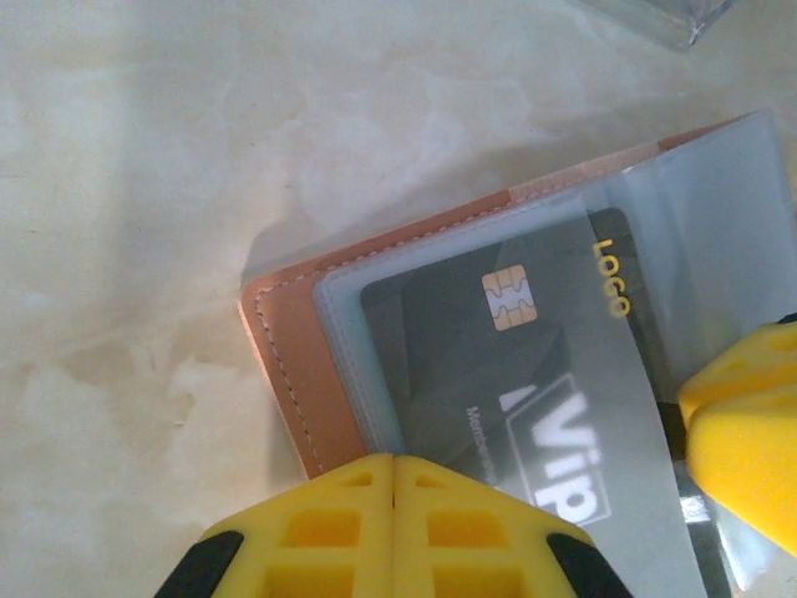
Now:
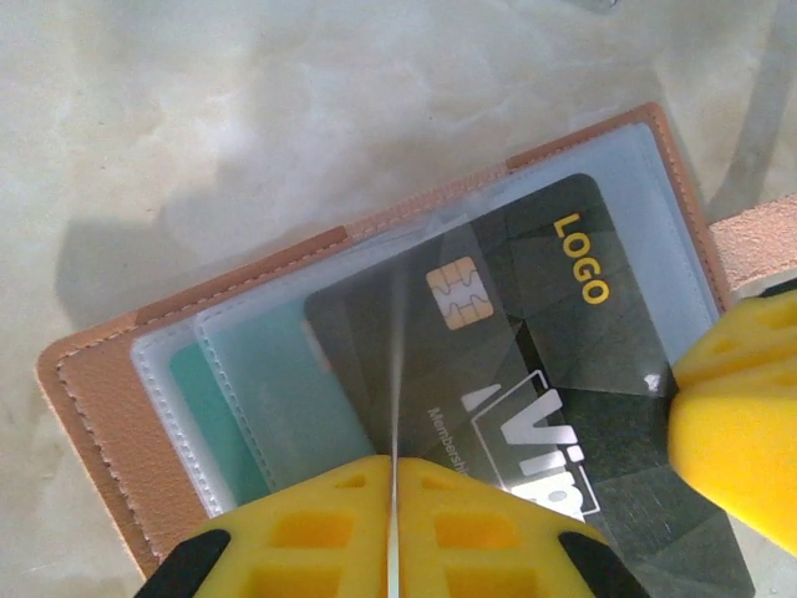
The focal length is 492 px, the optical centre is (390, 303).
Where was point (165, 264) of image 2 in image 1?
[297, 237]
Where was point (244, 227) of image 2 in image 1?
[367, 210]
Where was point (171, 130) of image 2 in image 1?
[311, 117]
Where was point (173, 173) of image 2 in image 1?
[310, 156]
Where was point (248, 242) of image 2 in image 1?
[369, 224]
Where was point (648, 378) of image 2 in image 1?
moved
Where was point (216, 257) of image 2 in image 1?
[340, 235]
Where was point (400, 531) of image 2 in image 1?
on the gripper
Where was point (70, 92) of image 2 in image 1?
[232, 76]
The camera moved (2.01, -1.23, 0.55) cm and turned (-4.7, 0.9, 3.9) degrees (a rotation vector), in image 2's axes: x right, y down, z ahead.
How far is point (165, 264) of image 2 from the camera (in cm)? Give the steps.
Match in image 1: (297, 237)
Lens distortion: small
Without the rotation = (297, 237) rotated by (4.7, -0.9, -3.9) degrees = (282, 202)
Shift in x = 282 − 165 = 117 px
Pixels from centre = 282 − 390 = -108 px
Depth = (focal length × move right − pixels from centre × move ahead) / shift = (492 × 2.01 − (-108) × 0.55) / 117 = (988.92 − (-59.4)) / 117 = 1048.32 / 117 = 9.0 cm
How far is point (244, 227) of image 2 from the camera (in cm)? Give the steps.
Match in image 1: (367, 210)
Lens distortion: small
Without the rotation = (367, 210) rotated by (4.7, -0.9, -3.9) degrees = (351, 169)
Shift in x = 351 − 244 = 107 px
Pixels from centre = 351 − 390 = -39 px
Depth = (focal length × move right − pixels from centre × move ahead) / shift = (492 × 2.01 − (-39) × 0.55) / 107 = (988.92 − (-21.45)) / 107 = 1010.37 / 107 = 9.4 cm
